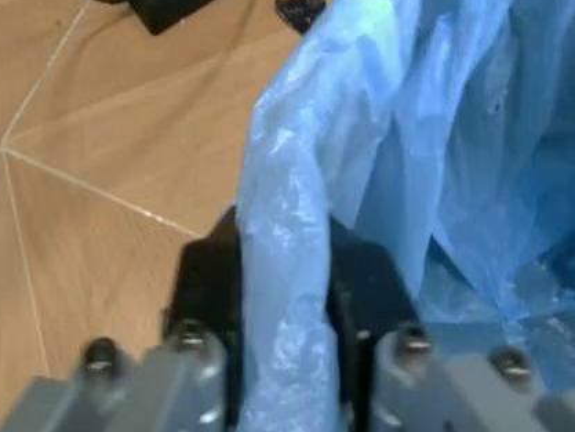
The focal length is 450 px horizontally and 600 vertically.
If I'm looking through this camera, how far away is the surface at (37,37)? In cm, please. It's about 41.2 cm away.
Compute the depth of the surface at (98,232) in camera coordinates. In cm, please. That's 34.1 cm.
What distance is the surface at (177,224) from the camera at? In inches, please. It's about 14.0 in away.
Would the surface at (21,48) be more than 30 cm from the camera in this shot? Yep.
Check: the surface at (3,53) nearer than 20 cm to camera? Nope.
